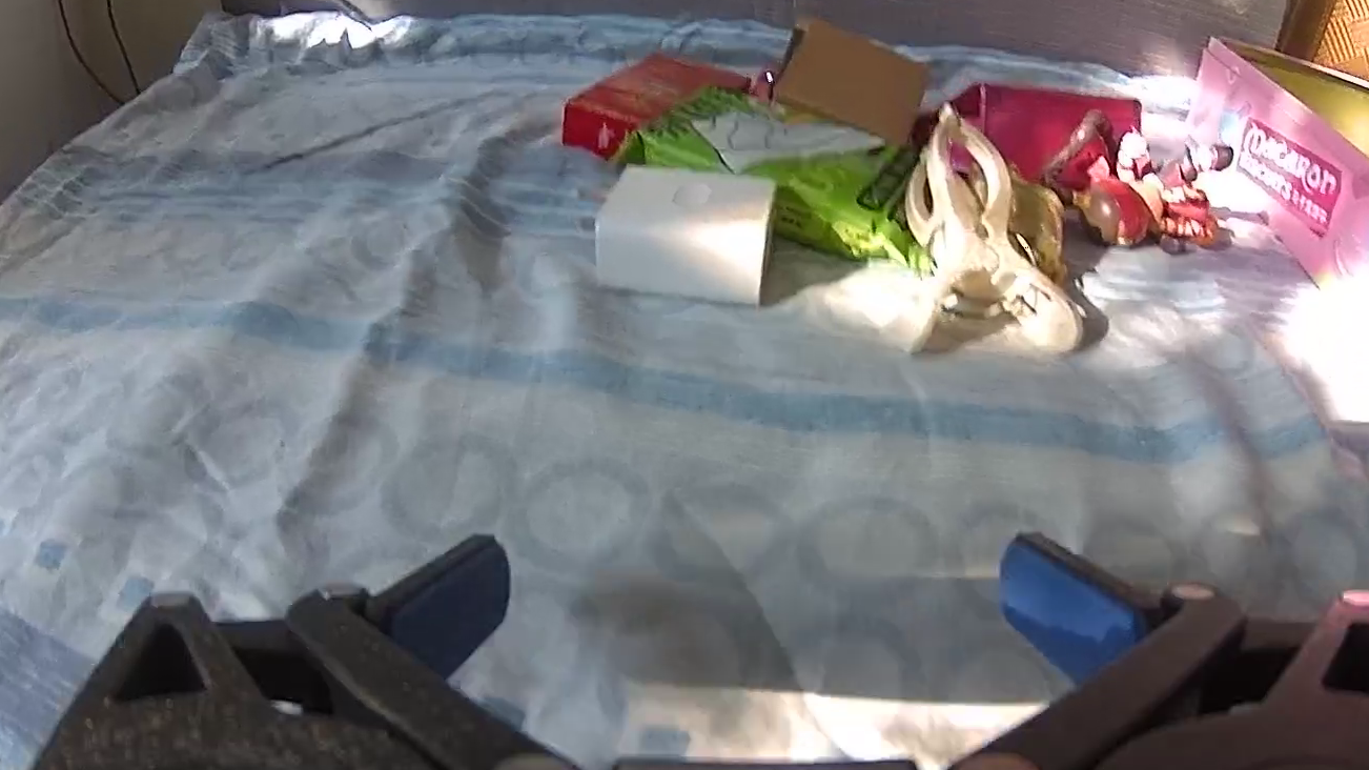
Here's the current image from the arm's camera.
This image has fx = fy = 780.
Does the width of the white charger block at (687, 248) fall short of 1 in? Yes or no? no
how far and which way, in camera directions (left/right, up/down, forward/back), is the white charger block at (687, 248) from the brown card box at (853, 80)? Give it in inches. Positive means right and down and forward. [-2.6, 3.8, -4.3]
Ignoring left and right, is the magenta pouch up or down from the white charger block at (687, 248) in the picture? up
If the robot picked up the white charger block at (687, 248), would it need to carry it left or right to reach the magenta pouch? right
Which way should someone move the red figurine so it appears centred left-to-right in the photo, with the camera unchanged? left
In the wrist camera image, does the red figurine need to be moved right or left to be at the green packet? left
Within the camera frame, is the brown card box at (853, 80) situated up or down from the red figurine? up
